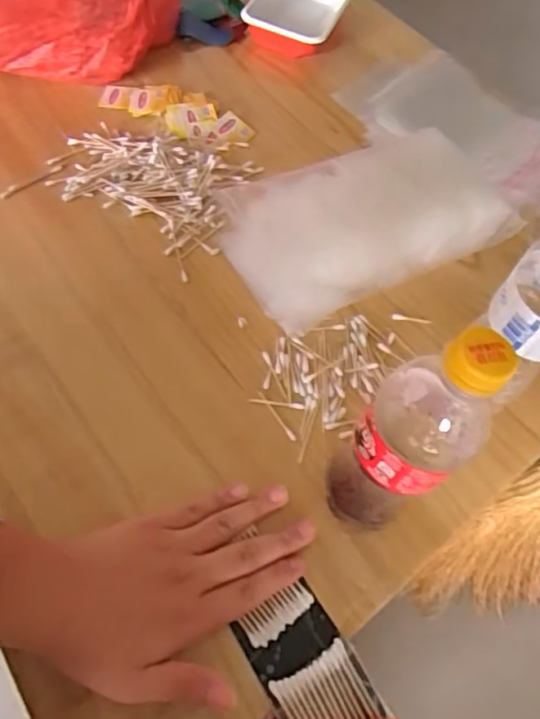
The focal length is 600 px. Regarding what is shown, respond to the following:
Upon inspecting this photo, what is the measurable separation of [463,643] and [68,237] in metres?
0.79

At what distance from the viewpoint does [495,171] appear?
66.0 cm

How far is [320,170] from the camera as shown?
58.8 centimetres

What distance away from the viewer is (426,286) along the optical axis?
59.3 cm

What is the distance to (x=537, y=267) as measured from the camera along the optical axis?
431 mm

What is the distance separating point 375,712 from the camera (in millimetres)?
444

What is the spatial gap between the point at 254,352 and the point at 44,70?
42.7 cm

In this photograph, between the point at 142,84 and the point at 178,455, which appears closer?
the point at 178,455

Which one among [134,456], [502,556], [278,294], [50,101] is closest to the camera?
[134,456]

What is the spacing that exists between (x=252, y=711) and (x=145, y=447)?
18.8cm

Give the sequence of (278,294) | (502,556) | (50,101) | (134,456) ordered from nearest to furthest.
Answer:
(134,456), (278,294), (50,101), (502,556)

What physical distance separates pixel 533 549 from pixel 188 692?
64.6 centimetres

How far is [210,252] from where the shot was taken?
1.923ft

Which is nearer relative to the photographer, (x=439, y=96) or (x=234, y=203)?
(x=234, y=203)

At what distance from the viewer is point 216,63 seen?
2.417 ft

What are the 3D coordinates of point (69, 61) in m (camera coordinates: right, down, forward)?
(-0.234, -0.346, 0.641)

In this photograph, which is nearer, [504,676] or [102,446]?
[102,446]

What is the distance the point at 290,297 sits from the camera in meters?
0.56

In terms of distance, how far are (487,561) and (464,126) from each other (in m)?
0.60

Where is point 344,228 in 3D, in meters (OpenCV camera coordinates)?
(0.071, -0.128, 0.566)

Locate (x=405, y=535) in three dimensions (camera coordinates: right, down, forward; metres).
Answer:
(0.102, 0.128, 0.495)

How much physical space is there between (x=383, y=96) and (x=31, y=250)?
45.0 cm

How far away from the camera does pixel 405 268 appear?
1.892 ft
